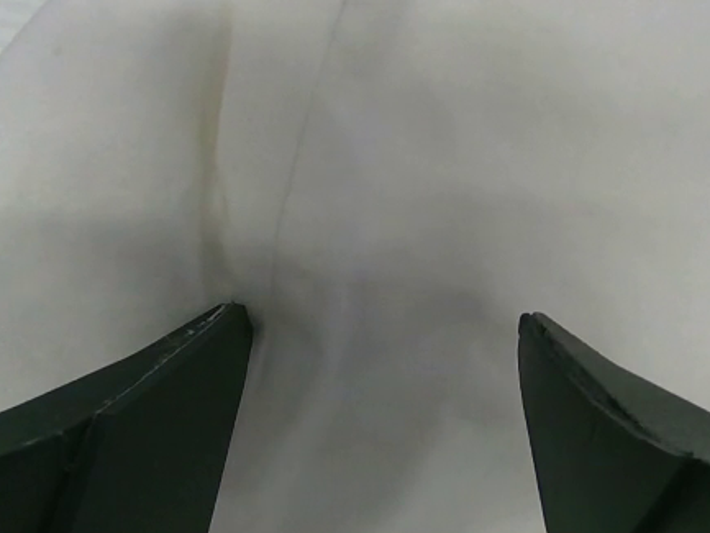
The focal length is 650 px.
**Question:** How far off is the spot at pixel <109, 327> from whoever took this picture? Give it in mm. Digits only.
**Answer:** 148

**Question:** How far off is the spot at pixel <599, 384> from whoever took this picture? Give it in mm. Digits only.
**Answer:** 96

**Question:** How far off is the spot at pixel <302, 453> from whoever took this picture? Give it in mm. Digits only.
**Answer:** 163

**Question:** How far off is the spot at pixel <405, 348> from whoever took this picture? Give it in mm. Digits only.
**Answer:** 163

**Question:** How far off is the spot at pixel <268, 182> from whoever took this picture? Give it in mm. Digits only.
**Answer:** 149

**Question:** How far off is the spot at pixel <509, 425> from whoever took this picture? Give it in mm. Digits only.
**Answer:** 172

